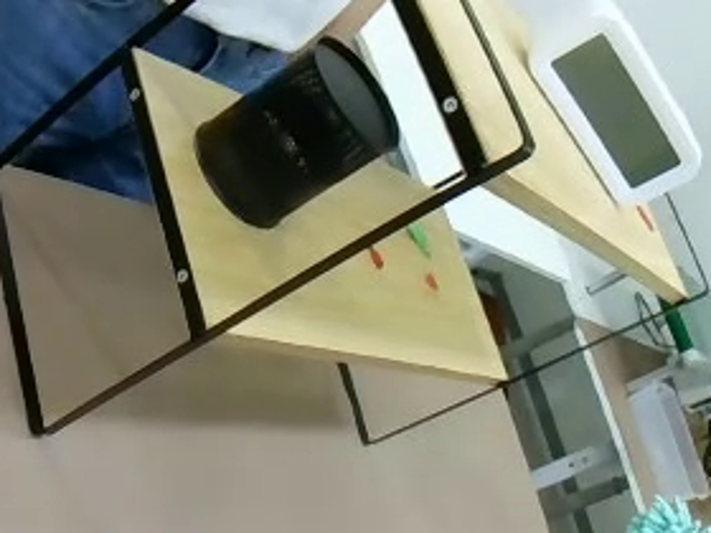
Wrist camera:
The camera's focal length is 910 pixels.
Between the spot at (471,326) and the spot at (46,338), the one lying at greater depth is the spot at (471,326).
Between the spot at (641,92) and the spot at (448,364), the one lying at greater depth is the spot at (448,364).
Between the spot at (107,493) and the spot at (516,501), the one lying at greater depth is the spot at (516,501).
